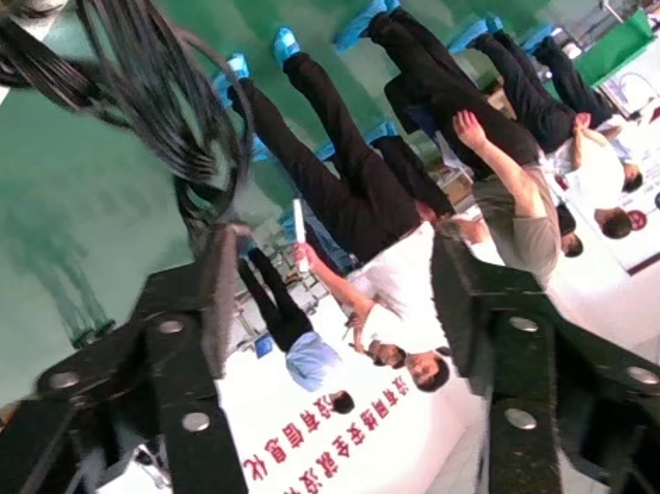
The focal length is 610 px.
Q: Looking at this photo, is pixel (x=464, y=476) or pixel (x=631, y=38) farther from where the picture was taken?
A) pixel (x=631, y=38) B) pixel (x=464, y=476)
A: B
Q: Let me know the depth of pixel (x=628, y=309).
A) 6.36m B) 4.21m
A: A
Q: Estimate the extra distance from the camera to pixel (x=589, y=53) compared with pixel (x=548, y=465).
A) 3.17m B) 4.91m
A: B
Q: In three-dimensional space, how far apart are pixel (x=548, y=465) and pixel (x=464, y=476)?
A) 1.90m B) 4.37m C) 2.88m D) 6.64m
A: D
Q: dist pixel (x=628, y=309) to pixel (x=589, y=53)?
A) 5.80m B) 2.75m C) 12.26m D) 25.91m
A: B
